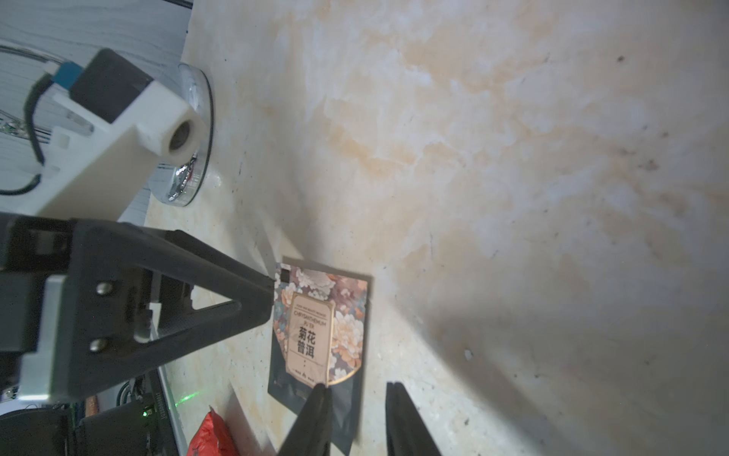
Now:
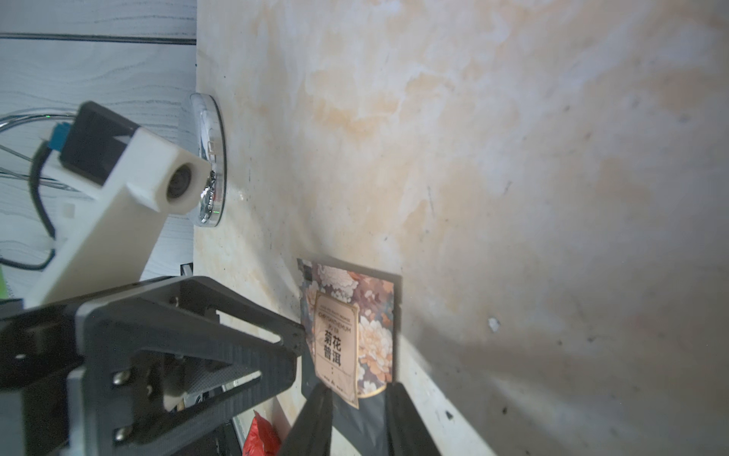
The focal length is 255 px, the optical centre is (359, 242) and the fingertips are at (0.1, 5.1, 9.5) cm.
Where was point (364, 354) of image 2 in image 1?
[337, 345]
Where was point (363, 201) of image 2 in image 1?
[368, 230]
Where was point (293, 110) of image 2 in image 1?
[306, 124]
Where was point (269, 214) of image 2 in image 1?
[259, 213]
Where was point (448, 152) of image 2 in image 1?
[453, 212]
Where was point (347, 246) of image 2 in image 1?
[344, 264]
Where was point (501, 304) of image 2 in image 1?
[476, 340]
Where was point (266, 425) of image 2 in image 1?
[220, 422]
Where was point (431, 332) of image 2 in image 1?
[415, 353]
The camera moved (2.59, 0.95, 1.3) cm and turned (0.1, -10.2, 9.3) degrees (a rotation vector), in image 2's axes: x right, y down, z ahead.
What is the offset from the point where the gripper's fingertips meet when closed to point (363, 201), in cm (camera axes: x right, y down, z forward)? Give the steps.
Same point in image 1: (368, 230)
Lens distortion: small
Without the rotation = (368, 230) rotated by (-0.1, 10.2, -9.3) degrees = (412, 225)
Shift in x = 412 - 363 = 49 px
Pixels from centre = 412 - 359 = 53 px
Depth = (focal length × move right - pixels from centre × move ahead) / shift = (255 × 2.59 - 53 × 1.3) / 49 = (660.45 - 68.9) / 49 = 591.55 / 49 = 12.1 cm
Right of the camera = (x - centre x) × depth / focal length = (363 - 359) × 12.1 / 255 = 0.2 cm
Down from the camera = (y - centre y) × depth / focal length = (201 - 242) × 12.1 / 255 = -1.9 cm
From the fingertips = (right, down, depth) - fingertips = (0.2, -1.9, 12.1) - (0.1, 5.1, 9.5) = (0.1, -7.0, 2.6) cm
Between the fingers? no
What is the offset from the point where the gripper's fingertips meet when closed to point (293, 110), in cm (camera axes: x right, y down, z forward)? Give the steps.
Same point in image 1: (306, 124)
Lens distortion: small
Without the rotation = (306, 124) rotated by (-0.1, 10.2, -9.3) degrees = (334, 134)
Shift in x = 334 - 293 = 41 px
Pixels from centre = 334 - 359 = -25 px
Depth = (focal length × move right - pixels from centre × move ahead) / shift = (255 × 2.59 - (-25) × 1.3) / 41 = (660.45 - (-32.5)) / 41 = 692.95 / 41 = 16.9 cm
Right of the camera ≈ -4.4 cm
Down from the camera ≈ -8.2 cm
From the fingertips = (right, down, depth) - fingertips = (-4.4, -8.2, 16.9) - (0.1, 5.1, 9.5) = (-4.5, -13.3, 7.4) cm
Between the fingers? no
